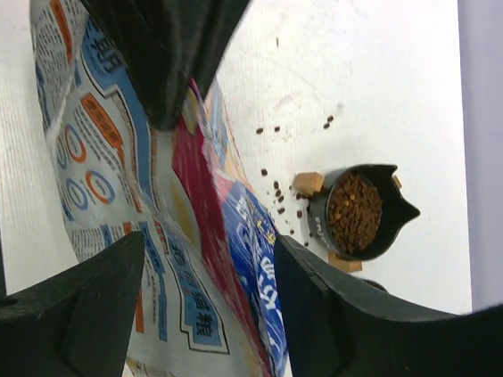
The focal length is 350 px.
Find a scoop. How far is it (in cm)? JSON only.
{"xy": [399, 212], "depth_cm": 47.1}
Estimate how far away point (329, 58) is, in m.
0.49
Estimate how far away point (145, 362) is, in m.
0.21
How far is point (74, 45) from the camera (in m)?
0.21
